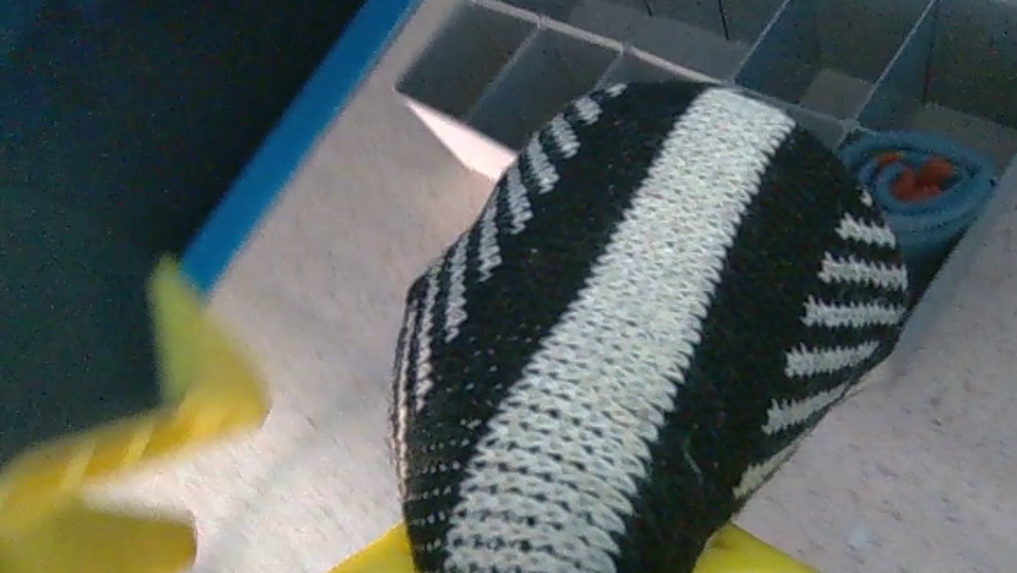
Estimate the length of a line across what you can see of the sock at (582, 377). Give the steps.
Actual span ≈ 4.8 cm
Opposite edges: (428, 269), (750, 494)
Span in pixels = √((750 − 428)² + (494 − 269)²) = 393 px
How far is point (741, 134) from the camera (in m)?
0.08
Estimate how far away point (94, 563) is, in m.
0.19
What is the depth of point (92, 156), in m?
0.49
